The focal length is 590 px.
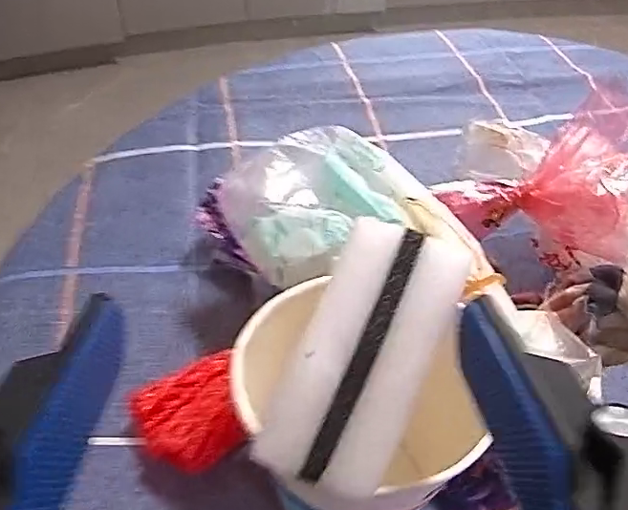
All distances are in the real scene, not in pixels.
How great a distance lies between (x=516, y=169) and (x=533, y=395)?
0.622 feet

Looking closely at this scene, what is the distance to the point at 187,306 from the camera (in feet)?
0.87

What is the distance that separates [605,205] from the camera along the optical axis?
0.21 m

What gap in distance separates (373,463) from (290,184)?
12.0cm

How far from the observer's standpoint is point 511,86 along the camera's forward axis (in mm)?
393

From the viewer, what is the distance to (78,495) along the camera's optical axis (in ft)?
0.64

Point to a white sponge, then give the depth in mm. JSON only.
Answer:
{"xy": [365, 350], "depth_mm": 115}

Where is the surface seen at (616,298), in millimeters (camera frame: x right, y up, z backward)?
(109, -19, -195)

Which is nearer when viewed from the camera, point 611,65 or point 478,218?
point 478,218

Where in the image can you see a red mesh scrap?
[188,412]

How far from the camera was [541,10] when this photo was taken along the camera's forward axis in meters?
1.82

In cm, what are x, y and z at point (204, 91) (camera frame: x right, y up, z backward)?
(-7.5, 11.1, -38.6)

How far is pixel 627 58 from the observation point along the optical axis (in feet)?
1.38

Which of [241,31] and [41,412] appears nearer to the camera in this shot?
[41,412]

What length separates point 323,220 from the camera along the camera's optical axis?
205mm

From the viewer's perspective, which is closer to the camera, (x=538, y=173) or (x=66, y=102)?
(x=538, y=173)

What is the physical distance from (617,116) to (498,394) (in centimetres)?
17.0

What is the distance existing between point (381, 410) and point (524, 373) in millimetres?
32

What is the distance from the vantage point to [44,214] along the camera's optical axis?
0.991 ft
